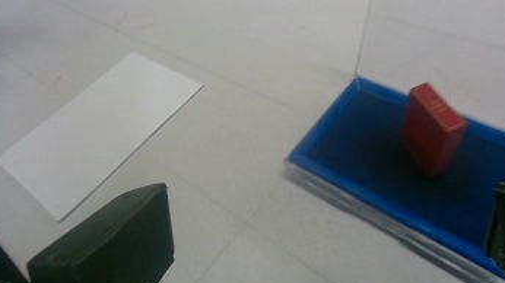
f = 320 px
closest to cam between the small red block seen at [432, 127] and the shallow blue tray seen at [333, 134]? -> The small red block.
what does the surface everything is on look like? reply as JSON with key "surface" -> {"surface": "pale, flat, with faint lines"}
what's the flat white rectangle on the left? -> a sheet of paper
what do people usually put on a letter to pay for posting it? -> a postage stamp
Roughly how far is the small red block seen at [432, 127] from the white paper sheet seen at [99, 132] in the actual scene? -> Around 25.5 cm.
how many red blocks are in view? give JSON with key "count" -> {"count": 1}
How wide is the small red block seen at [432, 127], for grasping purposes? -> Around 3.4 cm.
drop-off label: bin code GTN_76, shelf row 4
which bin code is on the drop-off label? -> GTN_76
